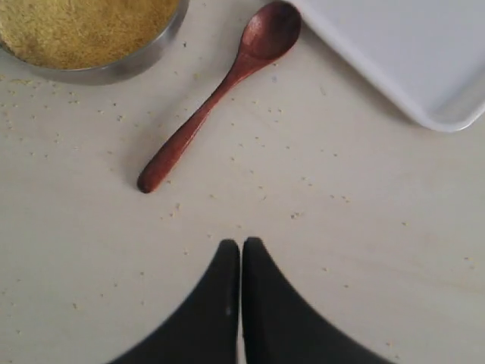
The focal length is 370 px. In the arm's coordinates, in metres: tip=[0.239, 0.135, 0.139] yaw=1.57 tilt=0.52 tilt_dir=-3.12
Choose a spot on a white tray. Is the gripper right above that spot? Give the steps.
White tray: pixel (418, 48)
Where the gripper would land: (237, 245)
Gap right in the image: about 0.139 m
Gap up in the image: about 0.154 m
Image right, in the arm's axes = (cos(yaw), sin(yaw)) = (cos(1.57), sin(1.57)) = (0.001, 1.000)
Image up, in the arm's axes = (-sin(yaw), cos(yaw)) = (-1.000, 0.001)
Move = gap right * image right + gap up * image up = 0.139 * (0.001, 1.000) + 0.154 * (-1.000, 0.001) = (-0.154, 0.139) m
Target = tip + move = (0.239, 0.135) + (-0.154, 0.139) = (0.085, 0.274) m
Length of the move = sqrt((-0.154)^2 + 0.139^2) = 0.207 m
Lined up (within 0.02 m)? 0.207 >= 0.02, so no
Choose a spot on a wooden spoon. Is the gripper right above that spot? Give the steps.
Wooden spoon: pixel (271, 32)
Where the gripper would land: (237, 245)
Gap right in the image: about 0.023 m
Gap up in the image: about 0.164 m
Image right, in the arm's axes = (cos(yaw), sin(yaw)) = (cos(1.57), sin(1.57)) = (0.001, 1.000)
Image up, in the arm's axes = (-sin(yaw), cos(yaw)) = (-1.000, 0.001)
Move = gap right * image right + gap up * image up = 0.023 * (0.001, 1.000) + 0.164 * (-1.000, 0.001) = (-0.164, 0.023) m
Target = tip + move = (0.239, 0.135) + (-0.164, 0.023) = (0.075, 0.158) m
Length of the move = sqrt((-0.164)^2 + 0.023^2) = 0.166 m
Lined up (within 0.02 m)? 0.166 >= 0.02, so no
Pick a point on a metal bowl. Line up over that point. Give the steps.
Metal bowl: pixel (137, 62)
Where the gripper would land: (237, 245)
Gap right in the image: about -0.065 m
Gap up in the image: about 0.112 m
Image right, in the arm's axes = (cos(yaw), sin(yaw)) = (cos(1.57), sin(1.57)) = (0.001, 1.000)
Image up, in the arm's axes = (-sin(yaw), cos(yaw)) = (-1.000, 0.001)
Move = gap right * image right + gap up * image up = -0.065 * (0.001, 1.000) + 0.112 * (-1.000, 0.001) = (-0.112, -0.065) m
Target = tip + move = (0.239, 0.135) + (-0.112, -0.065) = (0.127, 0.070) m
Length of the move = sqrt((-0.112)^2 + (-0.065)^2) = 0.129 m
Lined up already (within 0.02 m)? 0.129 >= 0.02, so no
